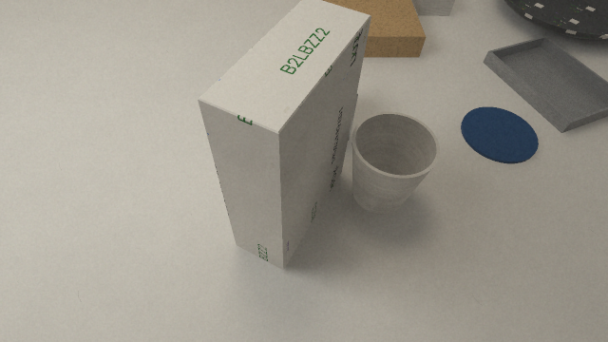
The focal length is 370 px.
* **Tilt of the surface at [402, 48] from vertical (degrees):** 0°
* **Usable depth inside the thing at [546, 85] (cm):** 1.5 cm
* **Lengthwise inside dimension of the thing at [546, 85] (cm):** 14.0 cm
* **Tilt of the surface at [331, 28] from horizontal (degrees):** 0°
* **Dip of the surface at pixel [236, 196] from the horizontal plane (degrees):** 90°
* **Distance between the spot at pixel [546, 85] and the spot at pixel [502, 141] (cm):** 13.7 cm
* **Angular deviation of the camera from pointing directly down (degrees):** 37°
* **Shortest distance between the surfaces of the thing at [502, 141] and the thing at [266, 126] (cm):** 15.7 cm
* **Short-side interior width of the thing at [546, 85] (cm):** 9.8 cm
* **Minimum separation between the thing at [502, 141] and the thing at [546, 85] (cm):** 3.1 cm
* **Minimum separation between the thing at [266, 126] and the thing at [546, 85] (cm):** 27.4 cm
